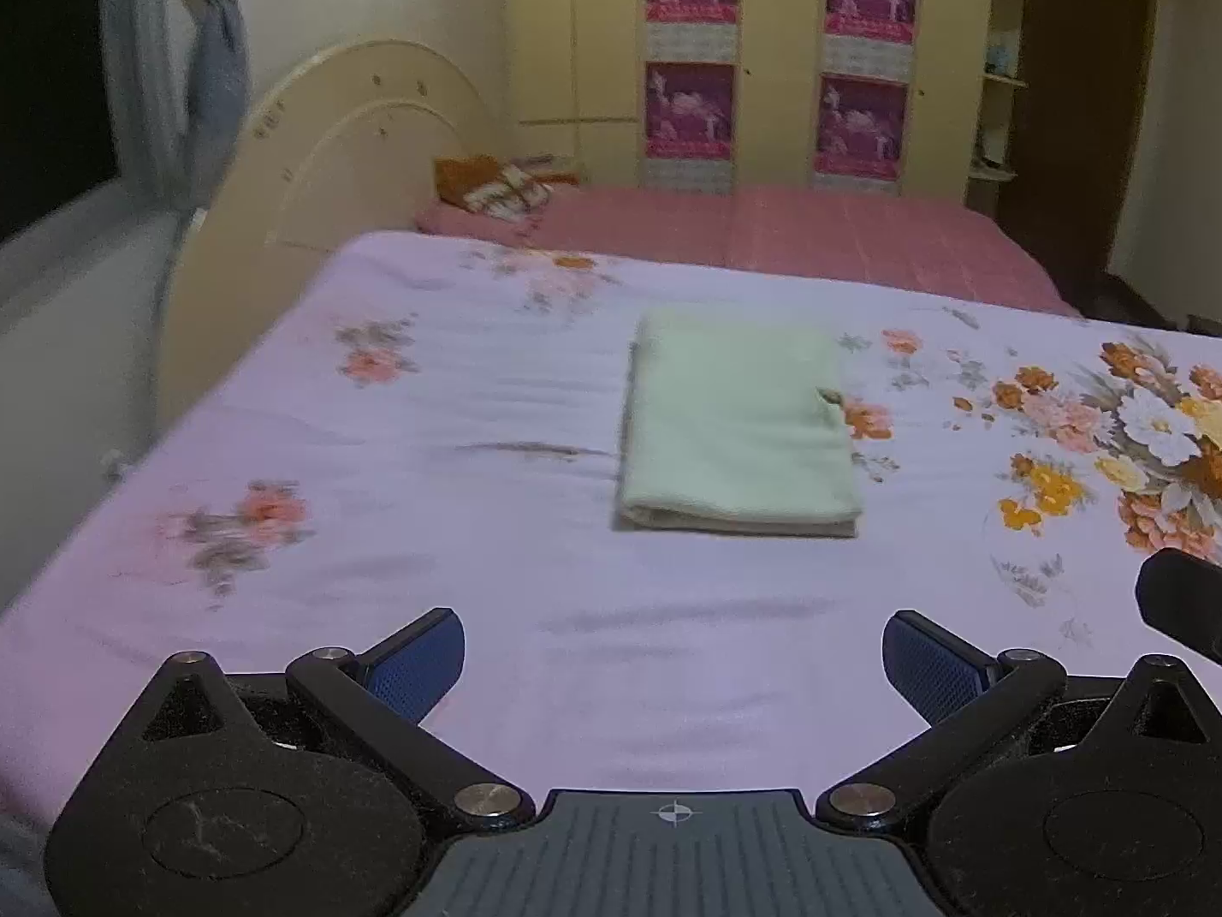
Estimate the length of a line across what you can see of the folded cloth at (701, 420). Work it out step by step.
True span ≈ 20.2 cm
Edge pixels: (622, 416), (848, 429)
Span in pixels = √((848 − 622)² + (429 − 416)²) = 226 px
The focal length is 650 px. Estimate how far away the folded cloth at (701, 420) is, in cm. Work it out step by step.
Distance = focal length × true span / span in pixels = 650 × 20.2 / 226 = 58.1 cm
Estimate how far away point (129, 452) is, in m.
0.860
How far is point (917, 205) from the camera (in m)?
2.141
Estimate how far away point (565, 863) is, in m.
0.053
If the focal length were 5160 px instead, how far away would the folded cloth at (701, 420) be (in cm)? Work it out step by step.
Distance = focal length × true span / span in pixels = 5160 × 20.2 / 226 = 461.2 cm
